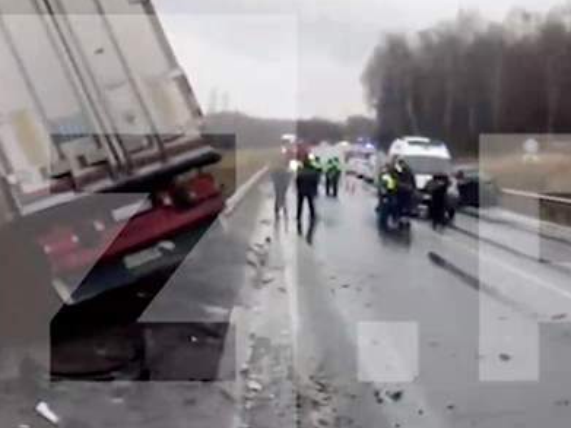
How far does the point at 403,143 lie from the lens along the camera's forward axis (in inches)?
1518

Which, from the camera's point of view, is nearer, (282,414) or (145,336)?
(282,414)

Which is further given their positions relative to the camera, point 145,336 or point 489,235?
point 489,235

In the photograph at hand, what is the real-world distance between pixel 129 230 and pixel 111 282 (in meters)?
0.52

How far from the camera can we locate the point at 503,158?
39615mm

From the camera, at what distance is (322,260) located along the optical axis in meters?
18.9

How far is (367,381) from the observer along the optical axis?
359 inches

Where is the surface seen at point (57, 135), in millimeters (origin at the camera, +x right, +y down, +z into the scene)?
(-1988, -692, 9840)

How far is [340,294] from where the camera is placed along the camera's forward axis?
48.0 ft

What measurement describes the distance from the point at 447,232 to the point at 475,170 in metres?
10.8

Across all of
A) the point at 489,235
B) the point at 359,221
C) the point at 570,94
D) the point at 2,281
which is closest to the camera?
the point at 2,281

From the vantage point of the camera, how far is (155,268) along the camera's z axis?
35.7ft

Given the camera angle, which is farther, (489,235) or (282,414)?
(489,235)

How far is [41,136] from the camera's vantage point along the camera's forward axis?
31.7ft

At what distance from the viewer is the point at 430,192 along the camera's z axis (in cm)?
2821

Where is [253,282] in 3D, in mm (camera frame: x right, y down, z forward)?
(-463, 1008, 16177)

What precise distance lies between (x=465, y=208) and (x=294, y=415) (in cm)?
2682

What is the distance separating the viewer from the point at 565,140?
39061 millimetres

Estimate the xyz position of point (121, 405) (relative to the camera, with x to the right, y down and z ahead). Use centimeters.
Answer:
(-120, 141, 822)

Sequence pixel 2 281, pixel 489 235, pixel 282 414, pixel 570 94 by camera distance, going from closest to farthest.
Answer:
pixel 282 414, pixel 2 281, pixel 489 235, pixel 570 94

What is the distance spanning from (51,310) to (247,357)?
1.82 meters

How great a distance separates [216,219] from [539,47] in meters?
66.0

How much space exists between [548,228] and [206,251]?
1169 cm
